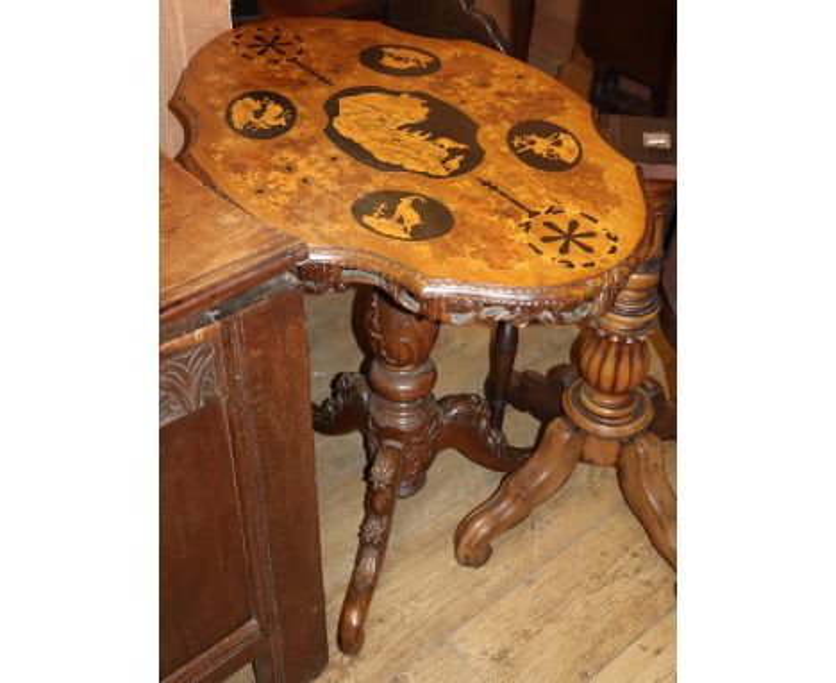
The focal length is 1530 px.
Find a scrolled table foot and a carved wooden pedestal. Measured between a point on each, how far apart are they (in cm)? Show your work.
Scrolled table foot: at (370, 546), depth ≈ 247.8 cm
Carved wooden pedestal: at (397, 431), depth ≈ 249.2 cm
Offset in the image plane ≈ 18.9 cm
Depth offset = 249.2 - 247.8 = 1.4 cm
Total distance = √(offset in the image plane² + depth offset²) = √(18.9² + 1.4²) = 19.0 cm
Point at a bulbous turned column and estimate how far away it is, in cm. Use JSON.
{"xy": [617, 363], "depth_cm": 243.1}
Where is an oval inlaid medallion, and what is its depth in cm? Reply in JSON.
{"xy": [402, 131], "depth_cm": 222.5}
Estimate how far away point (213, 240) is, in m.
1.90
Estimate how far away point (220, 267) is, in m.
1.86
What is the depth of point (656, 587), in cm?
258.5
